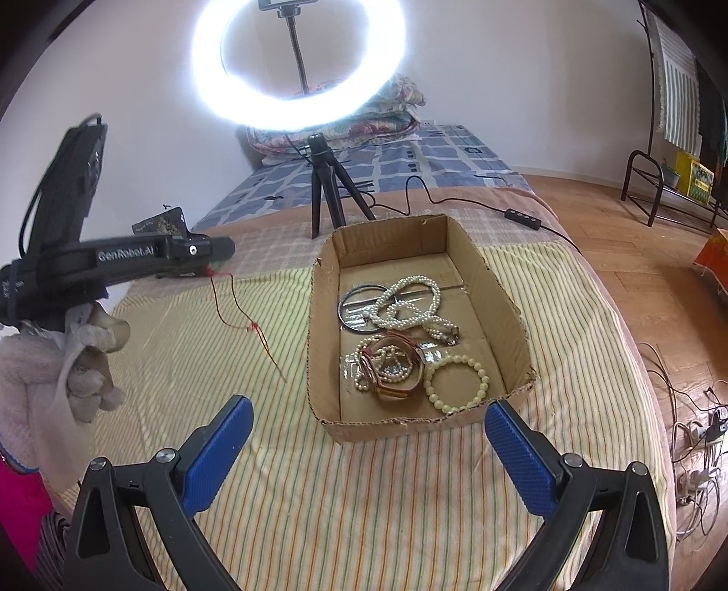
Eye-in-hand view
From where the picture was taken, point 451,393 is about 24 cm away.
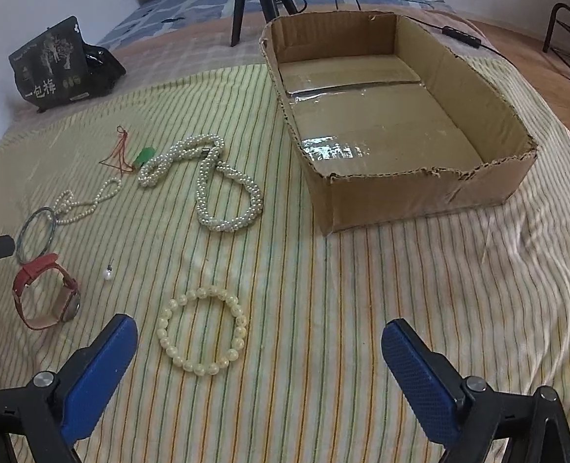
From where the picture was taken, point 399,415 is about 14 cm away.
